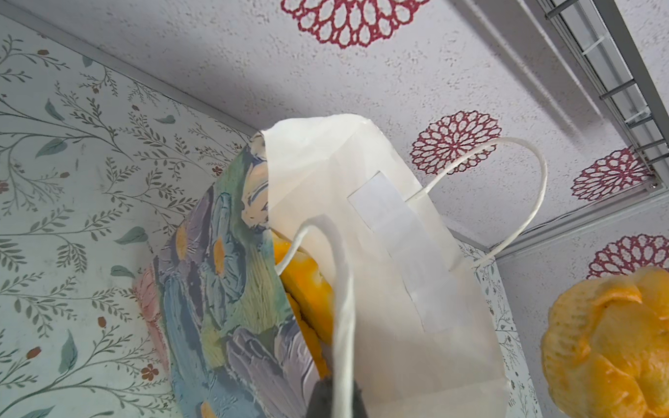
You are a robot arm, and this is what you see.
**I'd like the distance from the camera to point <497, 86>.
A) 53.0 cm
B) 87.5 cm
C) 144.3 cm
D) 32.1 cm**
A

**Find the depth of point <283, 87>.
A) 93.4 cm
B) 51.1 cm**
B

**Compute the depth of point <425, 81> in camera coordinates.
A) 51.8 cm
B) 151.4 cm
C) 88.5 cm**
A

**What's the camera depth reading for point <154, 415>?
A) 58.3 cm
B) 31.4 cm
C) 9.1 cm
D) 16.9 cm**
B

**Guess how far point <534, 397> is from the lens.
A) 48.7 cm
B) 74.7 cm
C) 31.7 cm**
B

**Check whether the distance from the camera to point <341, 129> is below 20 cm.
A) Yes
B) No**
B

